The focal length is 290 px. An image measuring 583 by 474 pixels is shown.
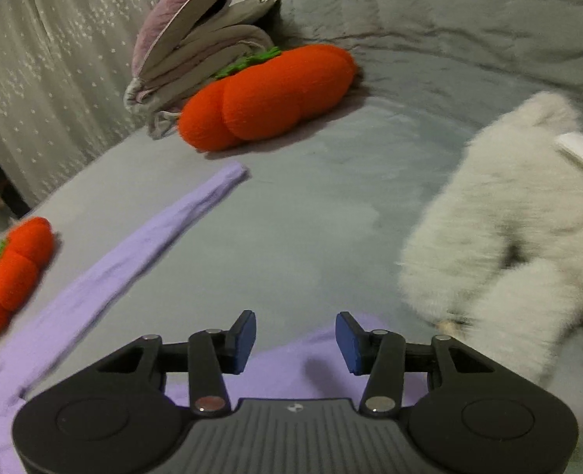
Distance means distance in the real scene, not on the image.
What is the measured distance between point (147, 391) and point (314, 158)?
37.4cm

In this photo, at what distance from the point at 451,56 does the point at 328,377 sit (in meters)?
0.457

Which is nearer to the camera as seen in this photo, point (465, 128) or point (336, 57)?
point (465, 128)

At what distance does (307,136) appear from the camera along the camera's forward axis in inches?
17.61

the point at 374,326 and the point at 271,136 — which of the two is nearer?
the point at 374,326

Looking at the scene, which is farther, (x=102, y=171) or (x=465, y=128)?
(x=102, y=171)

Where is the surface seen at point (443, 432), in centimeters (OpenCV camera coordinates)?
(3.0, 3.8, 4.2)

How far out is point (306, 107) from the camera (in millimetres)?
440

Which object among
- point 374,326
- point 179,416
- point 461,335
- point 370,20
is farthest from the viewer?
point 370,20

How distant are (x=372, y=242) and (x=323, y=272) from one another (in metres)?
0.053

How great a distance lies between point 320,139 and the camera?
0.425m

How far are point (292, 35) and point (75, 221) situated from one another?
85.3cm

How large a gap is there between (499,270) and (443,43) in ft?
1.242

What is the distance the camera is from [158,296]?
301 millimetres

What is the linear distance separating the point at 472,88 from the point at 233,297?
403 millimetres

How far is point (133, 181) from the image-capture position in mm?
635

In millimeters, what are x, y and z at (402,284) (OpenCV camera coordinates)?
(81, 34, 199)

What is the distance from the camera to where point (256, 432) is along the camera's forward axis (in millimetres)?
47

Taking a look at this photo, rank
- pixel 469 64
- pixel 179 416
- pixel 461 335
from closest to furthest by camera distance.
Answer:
pixel 179 416 → pixel 461 335 → pixel 469 64

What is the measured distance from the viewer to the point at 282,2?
740 mm

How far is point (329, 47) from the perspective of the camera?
1.566 feet

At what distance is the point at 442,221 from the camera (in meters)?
0.193

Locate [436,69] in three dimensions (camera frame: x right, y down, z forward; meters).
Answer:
(0.226, -0.266, 0.358)
